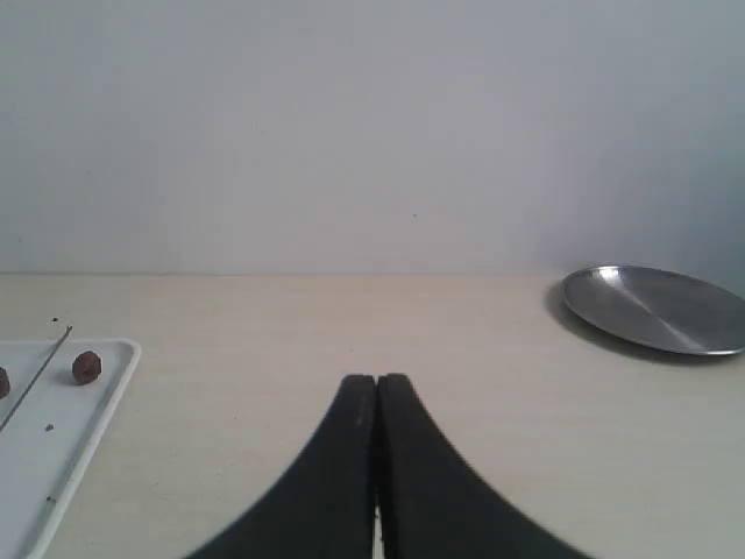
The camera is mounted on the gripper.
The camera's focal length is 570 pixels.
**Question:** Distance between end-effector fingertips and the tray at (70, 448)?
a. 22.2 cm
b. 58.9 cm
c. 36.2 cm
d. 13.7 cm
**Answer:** c. 36.2 cm

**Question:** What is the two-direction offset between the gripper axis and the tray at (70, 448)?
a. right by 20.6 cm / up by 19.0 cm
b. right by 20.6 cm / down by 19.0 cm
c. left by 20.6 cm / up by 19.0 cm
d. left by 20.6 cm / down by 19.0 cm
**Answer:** d. left by 20.6 cm / down by 19.0 cm

